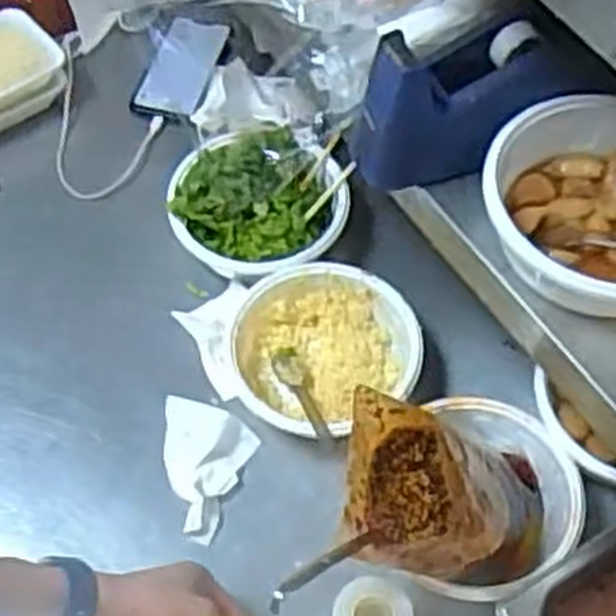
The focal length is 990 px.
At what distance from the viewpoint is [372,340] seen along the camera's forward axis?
3.035 ft

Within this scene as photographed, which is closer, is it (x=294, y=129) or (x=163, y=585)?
(x=163, y=585)

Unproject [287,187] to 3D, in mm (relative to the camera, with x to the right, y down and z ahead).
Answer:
(-20, -119, 985)

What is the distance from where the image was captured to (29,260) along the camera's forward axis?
3.293ft

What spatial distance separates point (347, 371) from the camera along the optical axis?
2.994 feet

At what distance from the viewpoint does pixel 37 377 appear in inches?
36.11

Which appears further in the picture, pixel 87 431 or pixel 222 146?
pixel 222 146

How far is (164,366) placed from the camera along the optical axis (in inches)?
36.61

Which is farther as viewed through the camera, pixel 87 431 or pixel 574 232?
pixel 87 431

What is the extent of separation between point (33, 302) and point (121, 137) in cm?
23.9

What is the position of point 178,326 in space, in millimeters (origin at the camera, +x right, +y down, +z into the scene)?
(-126, 19, 951)

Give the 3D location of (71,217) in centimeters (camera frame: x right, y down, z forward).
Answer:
(-24.9, -9.5, 104.3)

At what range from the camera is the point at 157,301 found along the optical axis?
97.8 cm

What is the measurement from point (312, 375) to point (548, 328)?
0.297 meters

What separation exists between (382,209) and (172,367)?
31.0 centimetres

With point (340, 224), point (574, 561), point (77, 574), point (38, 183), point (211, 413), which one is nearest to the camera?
point (77, 574)

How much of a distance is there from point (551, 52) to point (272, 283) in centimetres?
33.4

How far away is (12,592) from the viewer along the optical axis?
2.041 feet

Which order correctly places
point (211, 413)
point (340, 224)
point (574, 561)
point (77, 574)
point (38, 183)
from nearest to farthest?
point (77, 574) → point (574, 561) → point (211, 413) → point (340, 224) → point (38, 183)

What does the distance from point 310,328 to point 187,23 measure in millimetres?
453

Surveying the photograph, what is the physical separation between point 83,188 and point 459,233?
19.75 inches

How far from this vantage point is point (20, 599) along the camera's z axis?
0.624 meters

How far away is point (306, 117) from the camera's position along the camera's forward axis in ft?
3.342
